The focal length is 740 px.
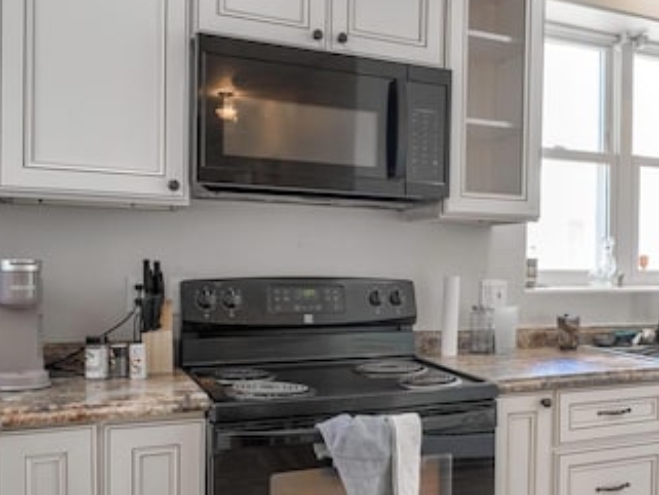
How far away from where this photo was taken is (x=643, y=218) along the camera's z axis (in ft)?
10.7

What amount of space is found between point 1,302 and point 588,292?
2111 mm

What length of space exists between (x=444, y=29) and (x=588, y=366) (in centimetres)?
118

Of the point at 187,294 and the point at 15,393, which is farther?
the point at 187,294

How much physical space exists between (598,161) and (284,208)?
57.5 inches

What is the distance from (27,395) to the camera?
1881 mm

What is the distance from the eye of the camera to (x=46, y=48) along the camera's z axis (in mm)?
2029

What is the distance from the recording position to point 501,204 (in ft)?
8.07

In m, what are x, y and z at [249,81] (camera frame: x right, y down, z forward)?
(-0.21, -0.46, 2.15)

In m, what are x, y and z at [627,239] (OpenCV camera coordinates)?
(1.32, -0.04, 3.17)

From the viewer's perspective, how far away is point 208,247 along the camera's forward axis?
2.46 metres

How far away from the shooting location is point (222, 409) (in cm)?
178

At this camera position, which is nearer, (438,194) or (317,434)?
(317,434)

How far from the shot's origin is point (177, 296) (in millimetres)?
2429

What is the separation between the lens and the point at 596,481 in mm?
2163

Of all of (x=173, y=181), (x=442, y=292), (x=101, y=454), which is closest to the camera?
(x=101, y=454)

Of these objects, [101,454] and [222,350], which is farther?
[222,350]

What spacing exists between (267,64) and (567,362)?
52.5 inches

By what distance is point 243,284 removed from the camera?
239 cm

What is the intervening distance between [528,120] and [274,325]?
109cm

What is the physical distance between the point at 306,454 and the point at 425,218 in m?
1.05

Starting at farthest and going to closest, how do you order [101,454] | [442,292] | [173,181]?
[442,292] → [173,181] → [101,454]

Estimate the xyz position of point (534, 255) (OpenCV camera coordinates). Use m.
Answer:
(0.85, 0.03, 2.98)
